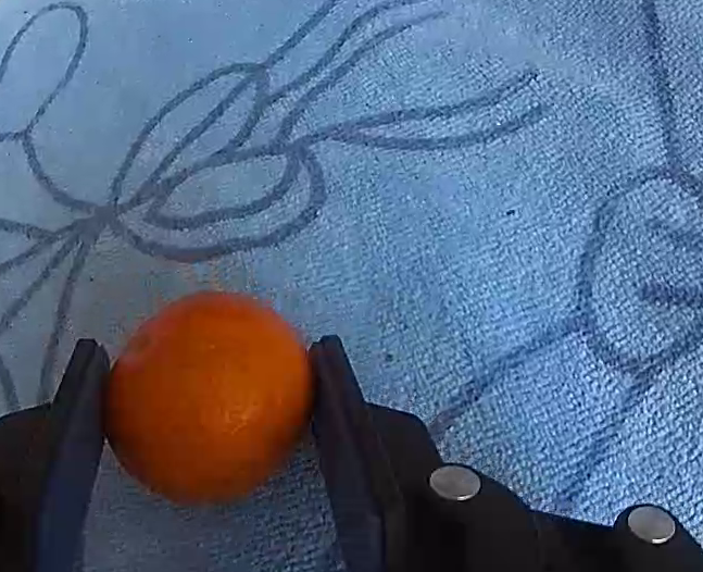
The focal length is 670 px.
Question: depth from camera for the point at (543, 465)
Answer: 12 centimeters

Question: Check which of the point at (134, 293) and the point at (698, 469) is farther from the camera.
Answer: The point at (134, 293)

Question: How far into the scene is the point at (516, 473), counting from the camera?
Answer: 12 centimeters

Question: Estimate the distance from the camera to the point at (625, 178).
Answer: 14 centimeters

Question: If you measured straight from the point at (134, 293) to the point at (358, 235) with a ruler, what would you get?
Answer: 6 centimeters

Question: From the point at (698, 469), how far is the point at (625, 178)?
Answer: 6 centimeters

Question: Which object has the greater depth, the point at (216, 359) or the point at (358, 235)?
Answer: The point at (358, 235)

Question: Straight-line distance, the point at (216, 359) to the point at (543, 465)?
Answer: 6 centimeters

